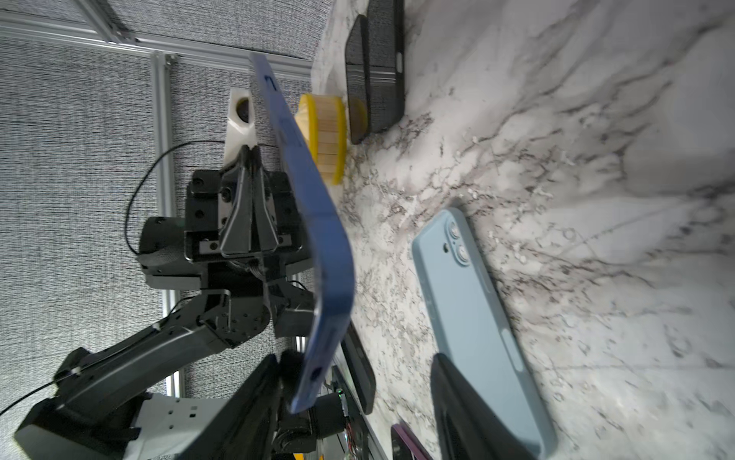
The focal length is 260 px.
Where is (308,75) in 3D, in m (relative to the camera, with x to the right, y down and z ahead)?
(-0.145, -0.408, 0.767)

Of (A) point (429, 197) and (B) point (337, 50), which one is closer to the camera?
(A) point (429, 197)

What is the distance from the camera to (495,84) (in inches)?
6.42

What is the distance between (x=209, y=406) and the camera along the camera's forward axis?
389mm

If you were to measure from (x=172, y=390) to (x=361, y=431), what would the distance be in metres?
0.55

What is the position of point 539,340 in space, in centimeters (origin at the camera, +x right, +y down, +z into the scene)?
(10.3, 6.2, 14.4)

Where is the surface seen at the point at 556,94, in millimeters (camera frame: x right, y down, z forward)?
(101, -60, 130)

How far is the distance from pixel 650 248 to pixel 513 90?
0.327ft

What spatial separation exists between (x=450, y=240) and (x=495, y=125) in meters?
0.09

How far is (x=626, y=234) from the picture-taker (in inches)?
4.22

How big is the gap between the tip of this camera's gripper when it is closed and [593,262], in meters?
0.12

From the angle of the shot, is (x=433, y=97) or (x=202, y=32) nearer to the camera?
(x=433, y=97)

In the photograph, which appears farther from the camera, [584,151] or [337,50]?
[337,50]

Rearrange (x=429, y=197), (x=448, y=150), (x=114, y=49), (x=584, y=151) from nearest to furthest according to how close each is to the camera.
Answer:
(x=584, y=151)
(x=448, y=150)
(x=429, y=197)
(x=114, y=49)

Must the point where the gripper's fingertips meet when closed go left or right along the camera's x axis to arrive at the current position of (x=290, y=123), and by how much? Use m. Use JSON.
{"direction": "left", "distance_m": 0.019}

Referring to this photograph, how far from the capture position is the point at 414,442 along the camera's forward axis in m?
0.28

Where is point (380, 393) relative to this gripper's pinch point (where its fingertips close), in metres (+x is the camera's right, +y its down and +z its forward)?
(0.033, 0.175, 0.264)

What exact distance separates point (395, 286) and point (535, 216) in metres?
0.18

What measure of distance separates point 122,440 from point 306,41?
0.79 metres

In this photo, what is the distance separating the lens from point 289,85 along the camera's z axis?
769 mm

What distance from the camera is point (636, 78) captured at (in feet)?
0.34

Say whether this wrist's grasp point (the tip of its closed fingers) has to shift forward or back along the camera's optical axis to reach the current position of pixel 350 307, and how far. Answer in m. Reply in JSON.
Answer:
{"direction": "back", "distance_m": 0.047}

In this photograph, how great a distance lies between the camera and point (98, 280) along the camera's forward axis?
626 millimetres

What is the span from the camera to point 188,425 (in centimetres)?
35.9

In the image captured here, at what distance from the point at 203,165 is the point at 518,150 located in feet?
2.50

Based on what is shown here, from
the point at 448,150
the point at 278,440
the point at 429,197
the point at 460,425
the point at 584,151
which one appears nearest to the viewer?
the point at 460,425

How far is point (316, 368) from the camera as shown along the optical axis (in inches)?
2.33
